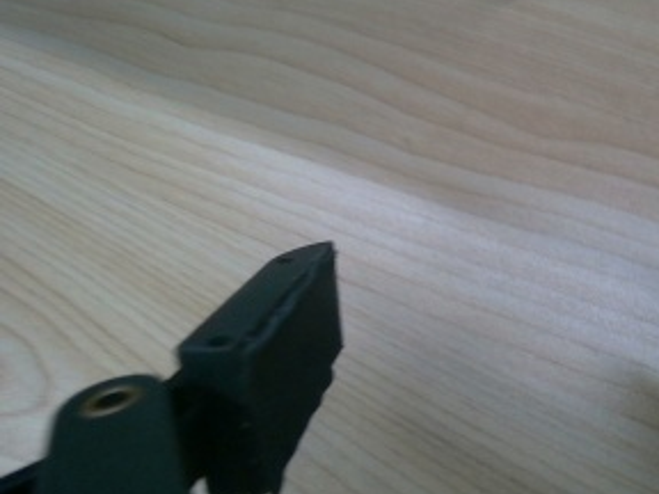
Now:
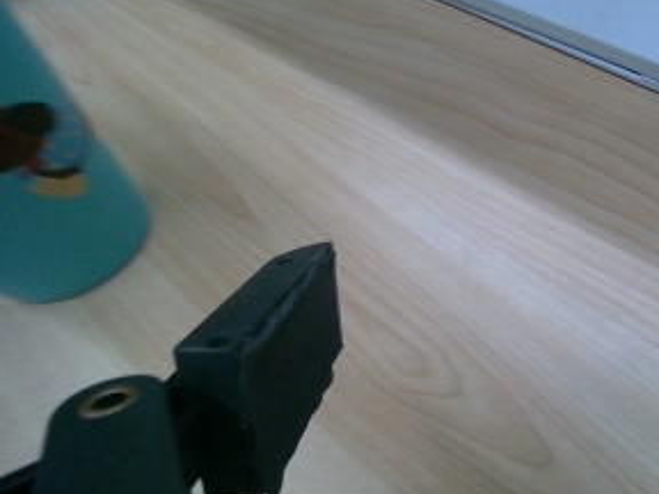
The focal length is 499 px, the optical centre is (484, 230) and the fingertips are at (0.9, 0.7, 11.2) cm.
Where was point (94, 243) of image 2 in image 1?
out of view
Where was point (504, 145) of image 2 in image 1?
[179, 56]
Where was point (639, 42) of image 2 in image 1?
out of view
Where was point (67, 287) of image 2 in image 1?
out of view
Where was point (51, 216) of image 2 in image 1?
out of view
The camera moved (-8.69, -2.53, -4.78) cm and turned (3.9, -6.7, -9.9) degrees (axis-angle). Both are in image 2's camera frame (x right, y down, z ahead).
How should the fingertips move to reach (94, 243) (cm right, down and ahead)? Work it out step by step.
Match in image 1: out of view, so can't triangulate
Depth by eye ~ 18.9 cm
Right of the camera = (x - centre x) * depth / focal length = (94 - 484) * 18.9 / 499 = -14.8 cm
Down from the camera = (y - centre y) * depth / focal length = (243 - 230) * 18.9 / 499 = 0.5 cm
From the fingertips = (right, down, depth) - fingertips = (-14.8, 0.5, 18.9) - (0.9, 0.7, 11.2) = (-15.7, -0.2, 7.7) cm
Between the fingers? no
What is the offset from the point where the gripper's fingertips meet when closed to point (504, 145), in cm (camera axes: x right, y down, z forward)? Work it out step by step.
Match in image 1: (179, 56)
Lens distortion: small
With the camera's turn undone = (179, 56) rotated by (-3.9, 6.7, 9.9) degrees = (288, 61)
Disparity in x = 288 - 504 = -216 px
Pixels from centre = 288 - 484 = -196 px
Depth = (focal length * move right - pixels from centre * move ahead) / disparity = (499 * (-8.69) - (-196) * (-4.78)) / (-216) = (-4336.31 - 936.88) / (-216) = -5273.19 / (-216) = 24.4 cm
Right of the camera = (x - centre x) * depth / focal length = (504 - 484) * 24.4 / 499 = 1.0 cm
Down from the camera = (y - centre y) * depth / focal length = (145 - 230) * 24.4 / 499 = -4.2 cm
From the fingertips = (right, down, depth) - fingertips = (1.0, -4.2, 24.4) - (0.9, 0.7, 11.2) = (0.1, -4.9, 13.2) cm
Between the fingers? no
